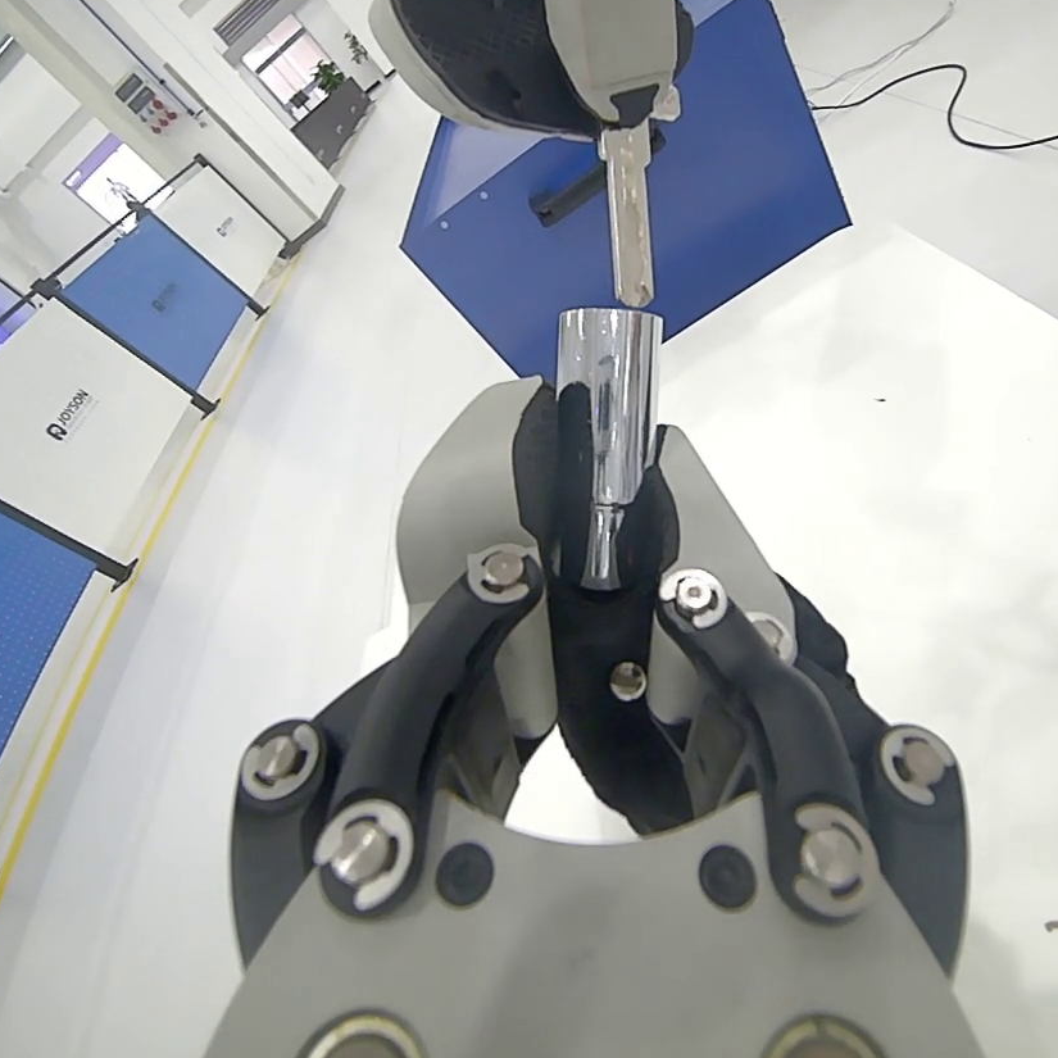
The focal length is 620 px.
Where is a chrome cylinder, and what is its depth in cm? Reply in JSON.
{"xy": [608, 349], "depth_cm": 10.8}
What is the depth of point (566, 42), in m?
0.10
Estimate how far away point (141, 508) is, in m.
3.34
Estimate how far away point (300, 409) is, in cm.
311.0
